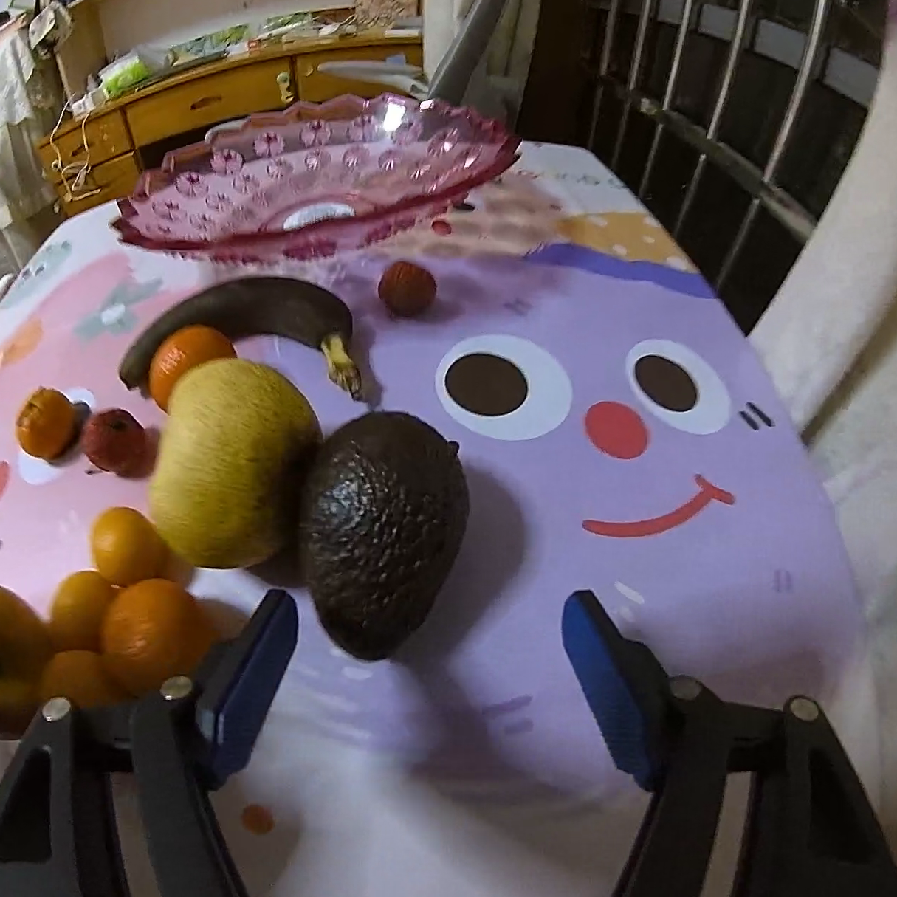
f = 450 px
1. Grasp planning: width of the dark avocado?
Around 51 mm, I'd say.
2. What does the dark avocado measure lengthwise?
Around 78 mm, longest side.
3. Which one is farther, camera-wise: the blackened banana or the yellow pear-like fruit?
The blackened banana, it's more distant.
